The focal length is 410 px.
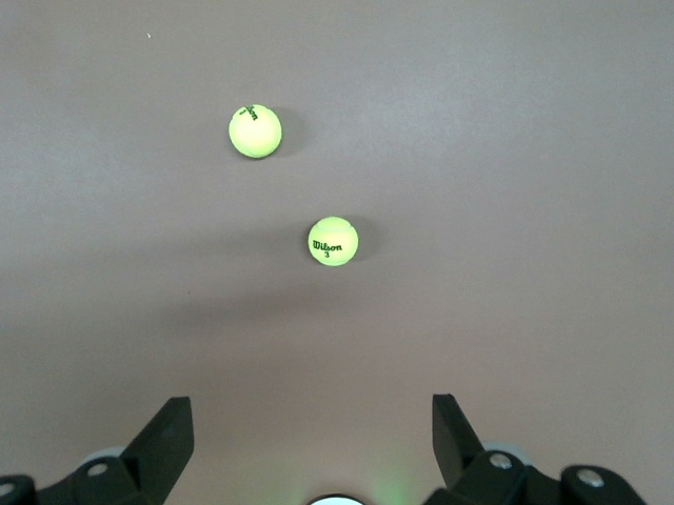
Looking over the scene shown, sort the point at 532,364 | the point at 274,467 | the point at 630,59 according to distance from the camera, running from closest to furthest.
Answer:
the point at 630,59 < the point at 532,364 < the point at 274,467

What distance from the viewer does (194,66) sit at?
55.6 cm

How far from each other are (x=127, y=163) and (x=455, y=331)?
0.550m

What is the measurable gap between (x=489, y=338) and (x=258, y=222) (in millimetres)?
397

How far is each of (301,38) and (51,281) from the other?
1.713ft

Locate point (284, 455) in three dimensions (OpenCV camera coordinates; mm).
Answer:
(-92, 339, 683)

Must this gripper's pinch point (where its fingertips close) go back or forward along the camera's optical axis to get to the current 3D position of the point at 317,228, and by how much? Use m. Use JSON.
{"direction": "forward", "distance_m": 0.389}

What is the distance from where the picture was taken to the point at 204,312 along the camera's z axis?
631 millimetres

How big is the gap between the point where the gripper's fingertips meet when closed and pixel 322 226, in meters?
0.399

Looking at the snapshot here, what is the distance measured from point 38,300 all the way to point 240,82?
460mm

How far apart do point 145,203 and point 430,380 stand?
0.514m

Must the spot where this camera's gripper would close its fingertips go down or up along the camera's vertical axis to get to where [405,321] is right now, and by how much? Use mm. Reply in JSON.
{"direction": "down", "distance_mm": 44}

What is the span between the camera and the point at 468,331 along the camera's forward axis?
2.076 ft

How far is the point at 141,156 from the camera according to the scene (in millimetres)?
583

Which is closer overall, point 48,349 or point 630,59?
point 630,59

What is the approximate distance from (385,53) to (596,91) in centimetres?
29.5

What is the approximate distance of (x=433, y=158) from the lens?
579 millimetres

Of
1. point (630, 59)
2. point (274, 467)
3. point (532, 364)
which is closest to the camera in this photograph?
point (630, 59)

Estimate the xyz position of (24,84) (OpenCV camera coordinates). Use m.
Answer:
(-0.439, -0.237, 0.564)

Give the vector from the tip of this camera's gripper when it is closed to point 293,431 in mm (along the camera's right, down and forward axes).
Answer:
(-66, 235, 510)

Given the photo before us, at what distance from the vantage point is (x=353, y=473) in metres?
0.689

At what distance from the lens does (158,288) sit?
2.047 feet

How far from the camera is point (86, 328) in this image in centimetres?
63.9

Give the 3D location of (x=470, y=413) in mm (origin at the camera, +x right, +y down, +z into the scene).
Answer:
(214, 261, 663)

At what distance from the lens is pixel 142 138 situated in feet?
1.894

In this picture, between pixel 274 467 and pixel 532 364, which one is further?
pixel 274 467

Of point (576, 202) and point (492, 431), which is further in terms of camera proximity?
point (492, 431)
